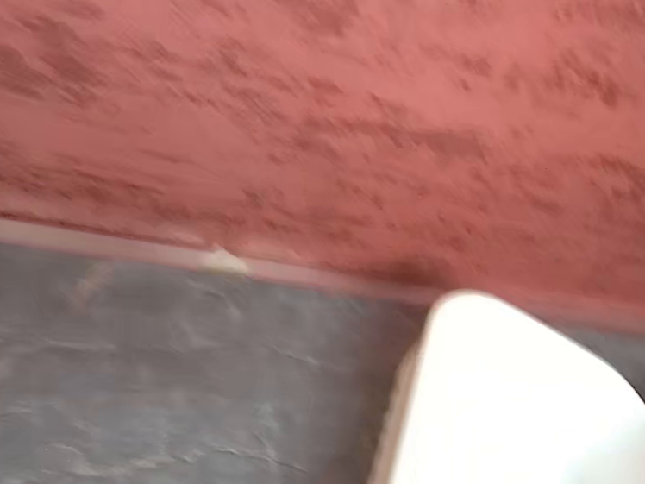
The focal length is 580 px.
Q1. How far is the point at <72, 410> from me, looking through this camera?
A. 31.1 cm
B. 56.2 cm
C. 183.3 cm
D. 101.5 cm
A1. A

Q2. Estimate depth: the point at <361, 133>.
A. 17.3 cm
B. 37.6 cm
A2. B

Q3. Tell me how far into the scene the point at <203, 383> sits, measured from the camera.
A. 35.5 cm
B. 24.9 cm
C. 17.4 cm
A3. A

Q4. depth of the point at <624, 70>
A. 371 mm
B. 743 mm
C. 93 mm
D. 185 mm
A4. A

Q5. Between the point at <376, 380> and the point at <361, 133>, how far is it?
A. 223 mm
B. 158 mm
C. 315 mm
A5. B

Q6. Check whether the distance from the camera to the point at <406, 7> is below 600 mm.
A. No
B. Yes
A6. B

